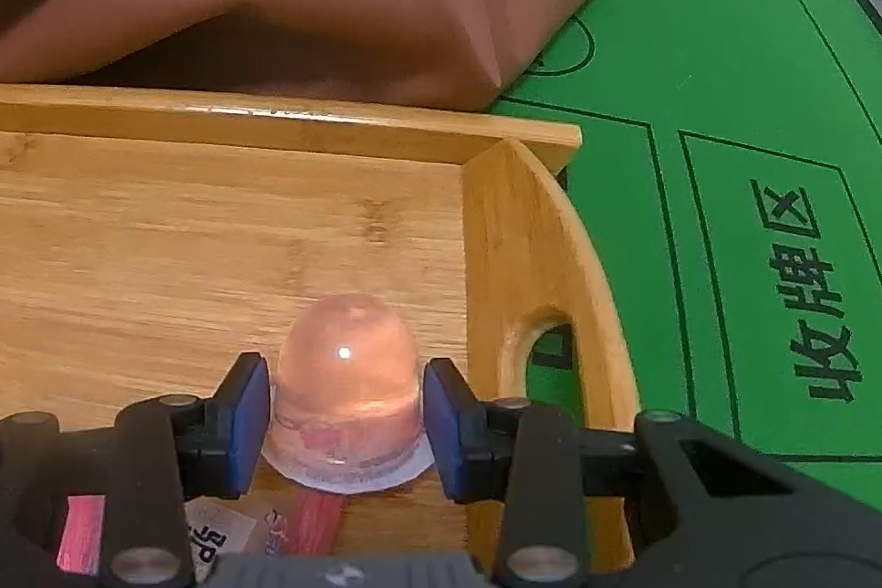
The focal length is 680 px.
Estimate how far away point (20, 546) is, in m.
0.055
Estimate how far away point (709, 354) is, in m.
0.207
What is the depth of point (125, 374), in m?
0.185
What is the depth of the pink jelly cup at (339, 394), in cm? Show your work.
True span ≈ 4.2 cm
Opposite edges: (327, 298), (352, 494)
Span in the image = √((352 - 327)² + (494 - 298)²) = 198 px
Depth = focal length × true span / span in the image = 680 × 4.2 / 198 = 14.4 cm
